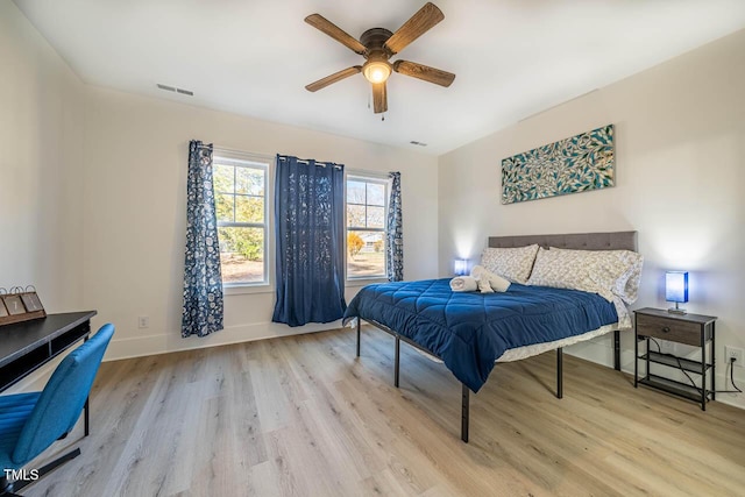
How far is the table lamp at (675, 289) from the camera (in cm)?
224.6
